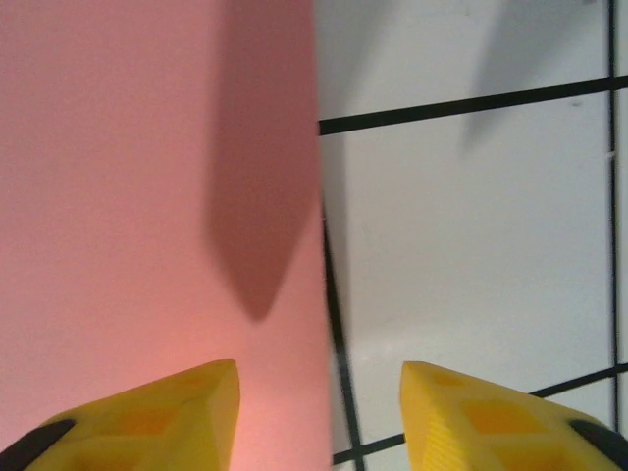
Operator: How far off is the paper at x=146, y=197 from the spot at pixel x=331, y=217?
Robot: 49 mm.
Operator: If you stretched a string from the spot at pixel x=215, y=55 straight to the spot at pixel x=151, y=92, how long would it be?
Robot: 18 mm.
Operator: What's the distance from my viewpoint to the spot at pixel x=168, y=191?
Robot: 99 mm.
Operator: Need depth of the paper at x=146, y=197 from the camera.
Robot: 98 mm.
Operator: What's farther from the viewpoint: the spot at pixel x=362, y=457 or the spot at pixel x=383, y=30?
Robot: The spot at pixel x=362, y=457.
